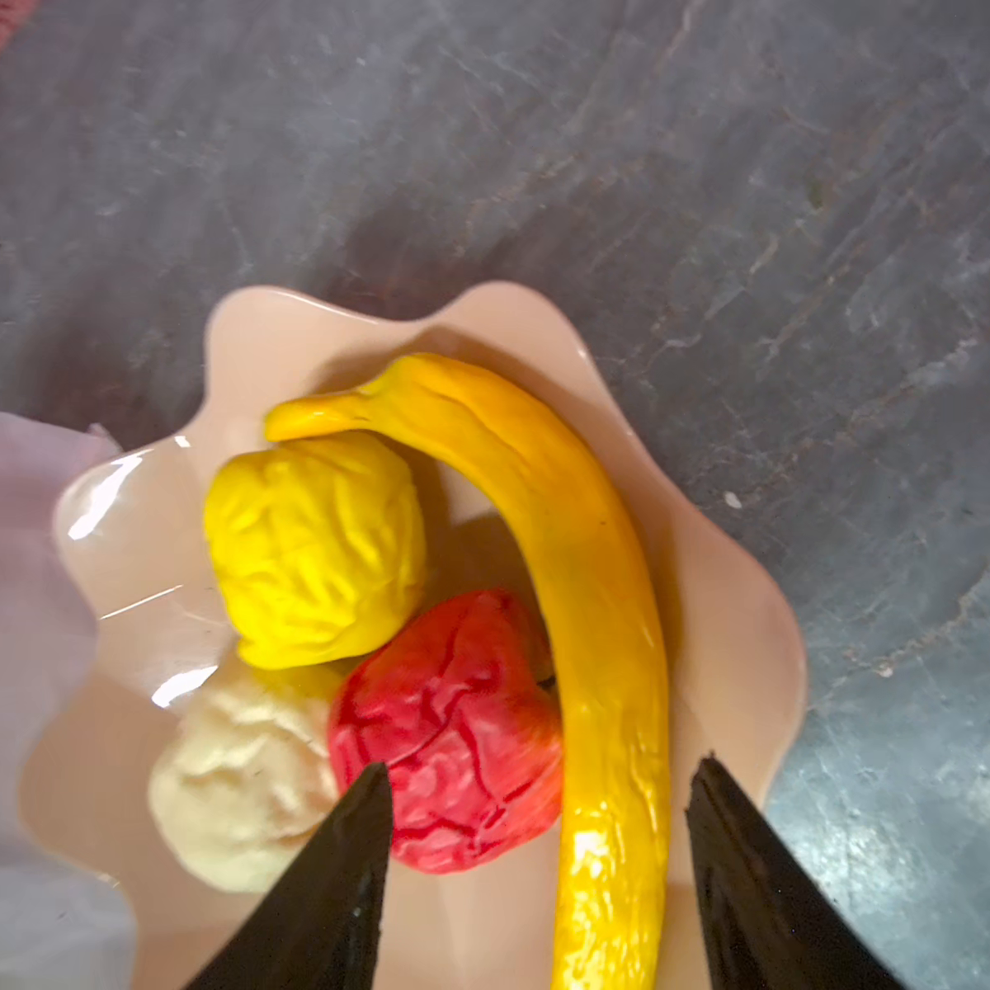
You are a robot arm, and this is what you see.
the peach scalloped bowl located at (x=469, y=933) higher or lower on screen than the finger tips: lower
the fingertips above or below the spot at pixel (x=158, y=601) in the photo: below
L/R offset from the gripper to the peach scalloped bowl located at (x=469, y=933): 0.02 m to the left
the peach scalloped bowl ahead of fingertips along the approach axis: 0.04 m
